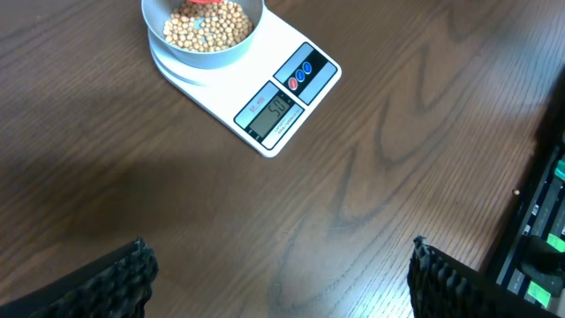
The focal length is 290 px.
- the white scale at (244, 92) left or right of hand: Left.
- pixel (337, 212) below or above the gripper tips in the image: Above.
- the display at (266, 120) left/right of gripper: Left.
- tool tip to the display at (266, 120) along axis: 24 centimeters.
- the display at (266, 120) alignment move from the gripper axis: Left by 2 centimeters, down by 3 centimeters.
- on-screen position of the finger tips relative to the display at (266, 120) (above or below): Below.
